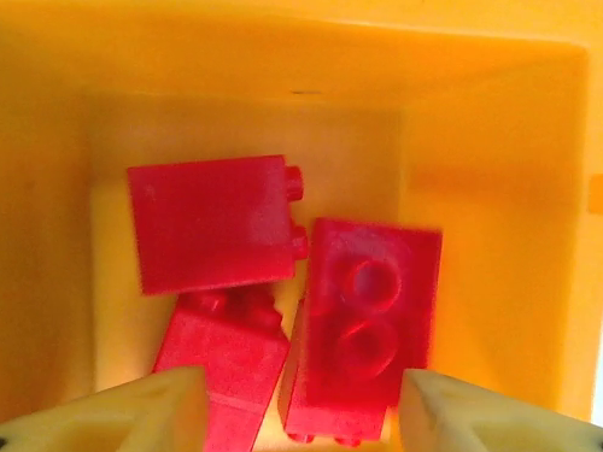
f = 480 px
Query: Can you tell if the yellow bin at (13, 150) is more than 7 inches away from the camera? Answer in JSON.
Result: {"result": false}
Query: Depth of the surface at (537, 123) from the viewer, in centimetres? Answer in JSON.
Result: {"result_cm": 9.3}
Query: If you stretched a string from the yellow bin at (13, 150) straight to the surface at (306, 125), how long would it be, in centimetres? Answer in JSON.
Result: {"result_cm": 8.2}
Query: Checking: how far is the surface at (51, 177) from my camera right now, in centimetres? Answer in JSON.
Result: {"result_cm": 10.7}
